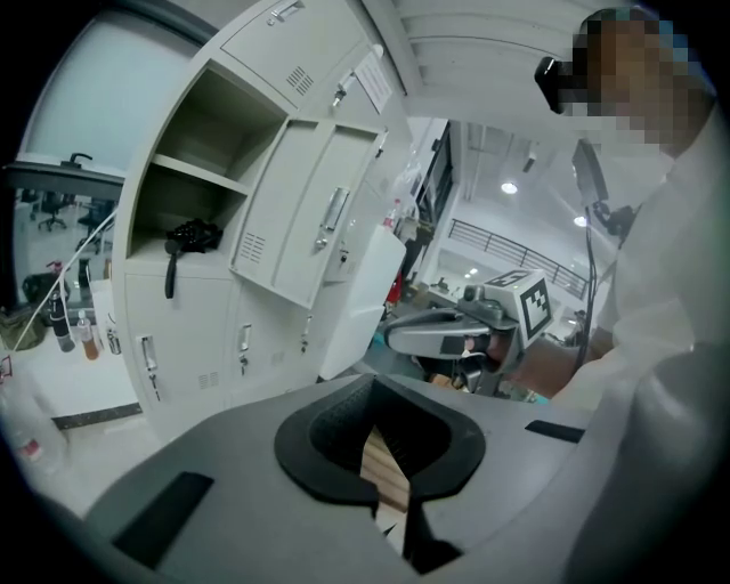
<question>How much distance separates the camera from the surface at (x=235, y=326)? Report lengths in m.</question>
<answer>Looks like 0.443m.</answer>
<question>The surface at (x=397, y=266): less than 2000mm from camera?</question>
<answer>yes</answer>
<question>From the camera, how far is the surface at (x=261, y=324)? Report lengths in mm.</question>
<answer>529mm from the camera.</answer>
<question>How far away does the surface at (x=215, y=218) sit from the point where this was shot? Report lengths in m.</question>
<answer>0.488m or so.</answer>
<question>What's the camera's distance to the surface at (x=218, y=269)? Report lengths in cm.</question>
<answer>34.6cm or so.</answer>
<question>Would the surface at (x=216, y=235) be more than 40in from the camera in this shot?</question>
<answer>no</answer>
